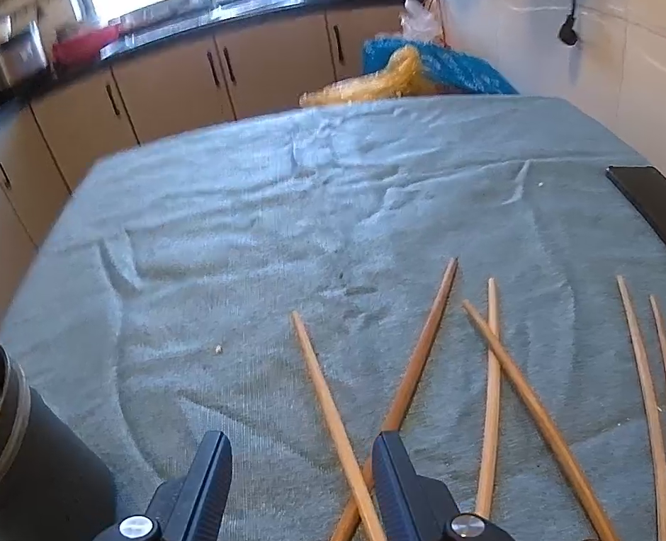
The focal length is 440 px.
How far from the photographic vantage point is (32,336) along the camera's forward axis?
0.954 feet

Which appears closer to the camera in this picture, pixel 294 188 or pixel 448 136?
pixel 294 188

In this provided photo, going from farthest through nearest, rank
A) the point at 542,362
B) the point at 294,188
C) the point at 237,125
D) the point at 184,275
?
1. the point at 237,125
2. the point at 294,188
3. the point at 184,275
4. the point at 542,362

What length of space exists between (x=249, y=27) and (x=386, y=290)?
1.293 m

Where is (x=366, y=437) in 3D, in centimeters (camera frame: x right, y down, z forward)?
(1.8, 8.3, 20.7)

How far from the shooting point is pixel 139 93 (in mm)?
1313

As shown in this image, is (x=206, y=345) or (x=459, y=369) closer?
(x=459, y=369)

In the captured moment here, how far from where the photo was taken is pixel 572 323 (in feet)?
0.820

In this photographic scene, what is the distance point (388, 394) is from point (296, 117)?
1.393 feet

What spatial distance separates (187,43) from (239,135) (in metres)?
0.992

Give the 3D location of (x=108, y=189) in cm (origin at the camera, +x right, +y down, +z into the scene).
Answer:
(-26.8, -10.6, 47.0)

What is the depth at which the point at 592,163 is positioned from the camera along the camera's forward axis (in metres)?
0.406

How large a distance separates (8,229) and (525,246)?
136.9 centimetres

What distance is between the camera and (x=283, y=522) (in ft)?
0.577

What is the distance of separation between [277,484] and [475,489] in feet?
0.317

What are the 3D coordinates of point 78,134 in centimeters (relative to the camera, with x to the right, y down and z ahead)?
(-90.9, -53.3, 134.8)

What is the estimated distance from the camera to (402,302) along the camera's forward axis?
0.911 feet

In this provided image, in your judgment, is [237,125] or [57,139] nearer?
[237,125]

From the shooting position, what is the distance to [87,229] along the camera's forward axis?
1.333ft

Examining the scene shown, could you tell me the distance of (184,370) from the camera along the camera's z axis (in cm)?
25.1

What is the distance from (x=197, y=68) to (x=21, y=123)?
64.8cm

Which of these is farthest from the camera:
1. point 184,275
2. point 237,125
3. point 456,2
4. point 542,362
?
point 456,2

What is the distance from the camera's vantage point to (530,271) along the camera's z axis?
0.950 ft
